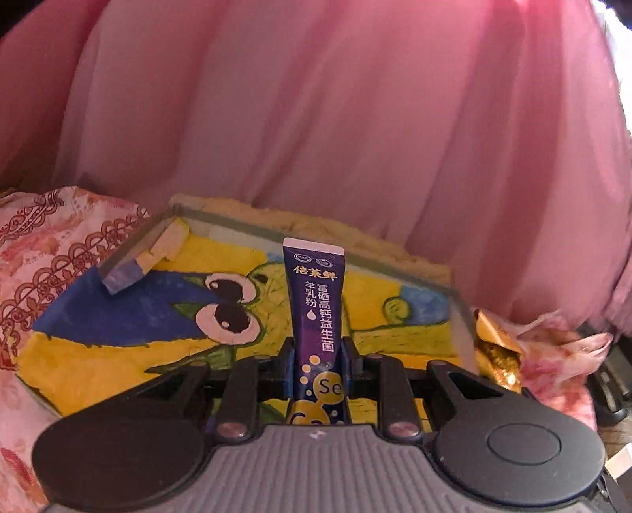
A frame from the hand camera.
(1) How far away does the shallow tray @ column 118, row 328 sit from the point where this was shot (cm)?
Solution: 18.2 cm
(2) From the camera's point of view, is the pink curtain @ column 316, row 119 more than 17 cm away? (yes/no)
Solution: yes
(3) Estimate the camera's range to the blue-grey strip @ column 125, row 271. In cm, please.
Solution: 21.0 cm
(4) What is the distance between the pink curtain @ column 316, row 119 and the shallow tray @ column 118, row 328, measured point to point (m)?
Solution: 0.339 m
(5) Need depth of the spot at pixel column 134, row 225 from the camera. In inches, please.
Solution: 11.2 in
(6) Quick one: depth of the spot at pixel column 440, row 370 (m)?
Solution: 0.090 m
